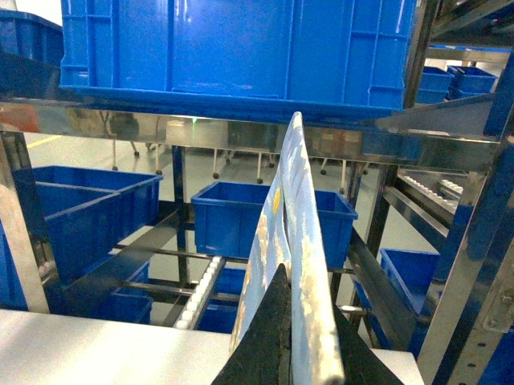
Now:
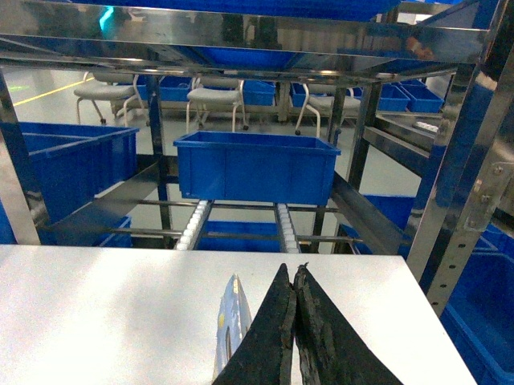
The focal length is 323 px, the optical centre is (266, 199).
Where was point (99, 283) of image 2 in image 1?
[96, 365]
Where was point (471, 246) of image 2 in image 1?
[492, 347]
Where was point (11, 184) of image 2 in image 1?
[27, 257]
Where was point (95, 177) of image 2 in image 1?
[115, 229]
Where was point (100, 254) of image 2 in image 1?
[103, 327]
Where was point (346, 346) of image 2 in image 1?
on the gripper
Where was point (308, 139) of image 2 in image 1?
[328, 195]
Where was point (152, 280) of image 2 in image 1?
[149, 365]
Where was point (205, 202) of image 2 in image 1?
[218, 259]
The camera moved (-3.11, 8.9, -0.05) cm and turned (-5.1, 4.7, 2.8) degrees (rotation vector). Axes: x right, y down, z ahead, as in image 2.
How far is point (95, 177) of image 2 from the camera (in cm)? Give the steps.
Match in image 1: (115, 229)
Lens distortion: small
With the camera's turn undone = (115, 229) rotated by (5.1, -4.7, -2.8) degrees = (83, 209)
Parallax in y = 209 - 177 = 32 px
Pixels from centre = 209 - 199 = 10 px
Depth = (focal length · move down - pixels from centre · move ahead) / parallax = (323 · 8.9 - 10 · (-0.05)) / 32 = (2874.7 - (-0.5)) / 32 = 2875.2 / 32 = 89.8 cm
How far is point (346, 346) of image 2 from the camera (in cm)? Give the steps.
Match in image 1: it moves with the camera, so can't triangulate
Estimated depth ≈ 6.8 cm
